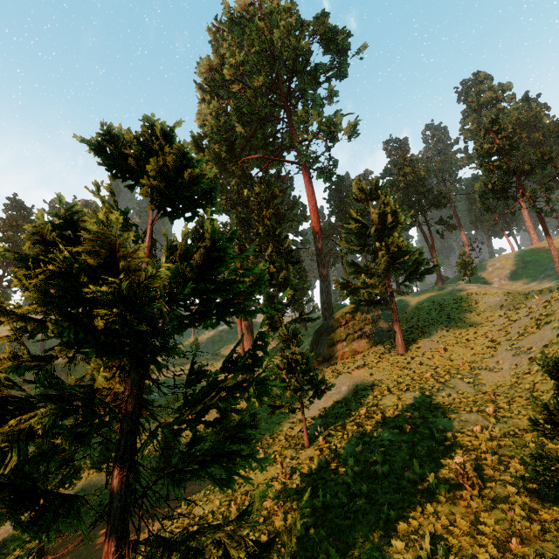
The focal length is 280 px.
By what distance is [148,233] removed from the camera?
621 cm

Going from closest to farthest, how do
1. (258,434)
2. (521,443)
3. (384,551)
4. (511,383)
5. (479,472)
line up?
(384,551), (479,472), (521,443), (511,383), (258,434)

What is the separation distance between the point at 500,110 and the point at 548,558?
257ft

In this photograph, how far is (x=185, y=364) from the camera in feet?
144

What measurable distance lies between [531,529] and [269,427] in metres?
18.0

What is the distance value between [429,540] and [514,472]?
3.71m

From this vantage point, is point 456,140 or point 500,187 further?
point 456,140

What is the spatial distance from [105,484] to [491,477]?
69.7 ft

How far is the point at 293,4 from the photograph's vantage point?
42.6 meters

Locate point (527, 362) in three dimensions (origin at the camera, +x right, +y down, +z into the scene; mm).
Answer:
(13566, 4570, 15312)

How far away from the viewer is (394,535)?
658 centimetres

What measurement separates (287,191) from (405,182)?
68.6 ft

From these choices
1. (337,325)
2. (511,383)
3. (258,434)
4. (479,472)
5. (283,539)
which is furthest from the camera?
(337,325)

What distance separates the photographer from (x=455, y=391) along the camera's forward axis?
51.2 ft

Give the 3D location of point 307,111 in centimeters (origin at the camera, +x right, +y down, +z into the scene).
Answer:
(328, -2002, 3328)

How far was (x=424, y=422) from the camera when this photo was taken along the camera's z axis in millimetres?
11977

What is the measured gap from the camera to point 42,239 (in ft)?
12.7

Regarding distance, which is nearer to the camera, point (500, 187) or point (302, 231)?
point (500, 187)

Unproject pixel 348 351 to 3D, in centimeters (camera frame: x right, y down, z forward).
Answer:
(755, 793, 3077)

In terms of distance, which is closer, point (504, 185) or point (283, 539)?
point (283, 539)

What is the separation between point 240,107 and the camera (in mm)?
38344

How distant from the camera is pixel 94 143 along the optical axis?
5.56 metres

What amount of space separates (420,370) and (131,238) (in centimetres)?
2006
